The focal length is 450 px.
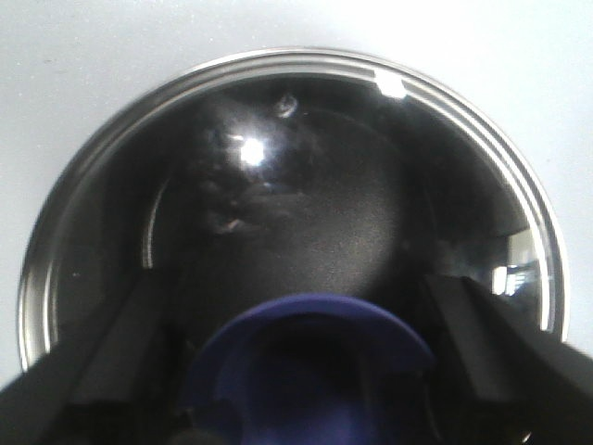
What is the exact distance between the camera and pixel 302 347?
0.110 m

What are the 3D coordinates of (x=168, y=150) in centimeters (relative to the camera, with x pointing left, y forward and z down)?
(5.3, 18.7, -2.1)

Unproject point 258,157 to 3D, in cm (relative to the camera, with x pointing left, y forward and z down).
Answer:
(1.7, 20.0, -2.0)

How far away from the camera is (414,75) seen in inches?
6.09

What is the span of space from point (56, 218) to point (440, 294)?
110 millimetres

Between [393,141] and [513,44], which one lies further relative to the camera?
[513,44]

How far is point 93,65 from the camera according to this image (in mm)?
206

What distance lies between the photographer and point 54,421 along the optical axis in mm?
65

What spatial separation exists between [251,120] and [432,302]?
4.78 inches

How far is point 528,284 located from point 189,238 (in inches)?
5.38

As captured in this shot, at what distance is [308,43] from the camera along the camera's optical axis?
210mm

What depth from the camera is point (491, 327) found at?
8.8 centimetres

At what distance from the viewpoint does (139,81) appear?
20.8 cm

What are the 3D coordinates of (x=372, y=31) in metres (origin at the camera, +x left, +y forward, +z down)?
(-0.035, 0.212, -0.079)

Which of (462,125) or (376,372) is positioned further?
(462,125)

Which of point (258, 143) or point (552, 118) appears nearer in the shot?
point (258, 143)

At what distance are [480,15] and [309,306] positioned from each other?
0.588ft

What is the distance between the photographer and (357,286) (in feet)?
0.672

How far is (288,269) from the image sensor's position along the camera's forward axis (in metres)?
0.202

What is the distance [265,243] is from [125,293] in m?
0.107

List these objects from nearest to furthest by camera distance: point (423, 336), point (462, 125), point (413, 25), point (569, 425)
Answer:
point (569, 425), point (423, 336), point (462, 125), point (413, 25)

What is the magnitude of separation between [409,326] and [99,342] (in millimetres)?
61

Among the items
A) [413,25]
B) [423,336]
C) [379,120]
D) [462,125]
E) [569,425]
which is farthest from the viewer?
[413,25]
